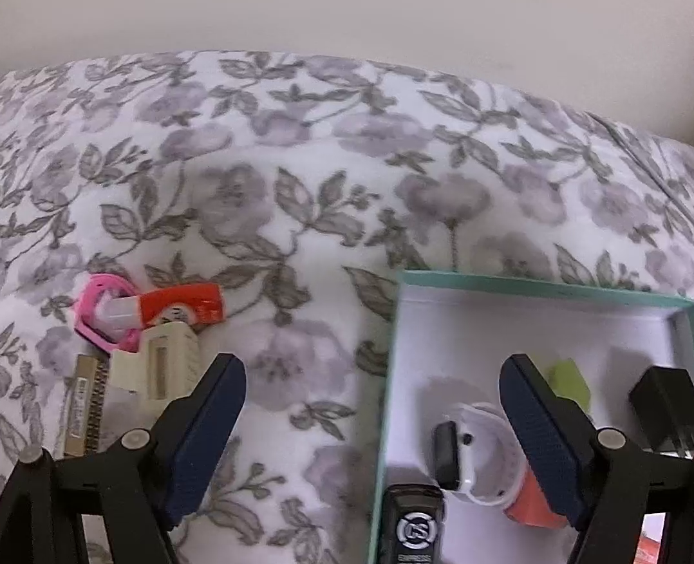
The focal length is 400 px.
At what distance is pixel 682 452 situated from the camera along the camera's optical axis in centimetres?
16.1

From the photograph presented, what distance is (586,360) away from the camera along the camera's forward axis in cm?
22.3

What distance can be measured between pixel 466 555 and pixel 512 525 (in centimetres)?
3.1

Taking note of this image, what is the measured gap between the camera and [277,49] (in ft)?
1.224

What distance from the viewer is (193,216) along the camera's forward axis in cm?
27.4

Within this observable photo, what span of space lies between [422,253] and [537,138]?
0.571 ft

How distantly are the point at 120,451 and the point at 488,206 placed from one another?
0.275 m

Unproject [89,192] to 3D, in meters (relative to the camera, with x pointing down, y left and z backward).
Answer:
(-0.074, 0.227, -0.288)

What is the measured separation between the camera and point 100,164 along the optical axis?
0.302 metres

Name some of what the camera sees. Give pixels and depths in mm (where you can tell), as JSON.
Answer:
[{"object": "beige block", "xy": [166, 360], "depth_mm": 201}, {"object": "box", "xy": [539, 286], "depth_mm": 222}, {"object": "black toy car", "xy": [411, 544], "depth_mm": 157}, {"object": "bed", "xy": [308, 174], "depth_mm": 289}, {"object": "black charger", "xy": [669, 409], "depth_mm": 172}, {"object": "pink ring", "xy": [83, 308]}]

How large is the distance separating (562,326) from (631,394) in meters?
0.071

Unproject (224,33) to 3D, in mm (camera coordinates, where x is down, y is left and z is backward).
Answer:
(-274, 142, -365)

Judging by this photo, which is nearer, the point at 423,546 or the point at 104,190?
the point at 423,546

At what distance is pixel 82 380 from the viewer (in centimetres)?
20.0

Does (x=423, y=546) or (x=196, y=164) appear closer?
(x=423, y=546)

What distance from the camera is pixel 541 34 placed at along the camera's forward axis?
0.987 ft

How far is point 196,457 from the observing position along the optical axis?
0.254ft

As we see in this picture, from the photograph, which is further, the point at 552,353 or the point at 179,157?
the point at 179,157
